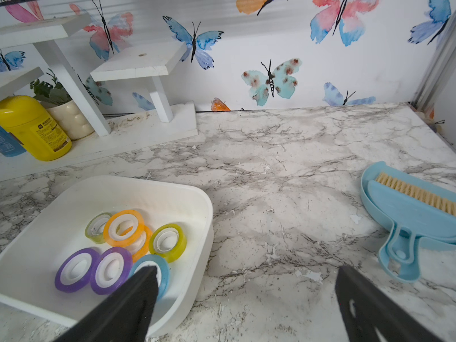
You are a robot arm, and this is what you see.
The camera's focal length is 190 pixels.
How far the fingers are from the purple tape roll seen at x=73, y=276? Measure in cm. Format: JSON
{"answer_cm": 30.6}
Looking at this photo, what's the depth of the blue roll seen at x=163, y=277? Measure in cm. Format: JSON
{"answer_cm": 23.8}
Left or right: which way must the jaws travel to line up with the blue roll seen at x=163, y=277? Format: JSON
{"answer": "left"}
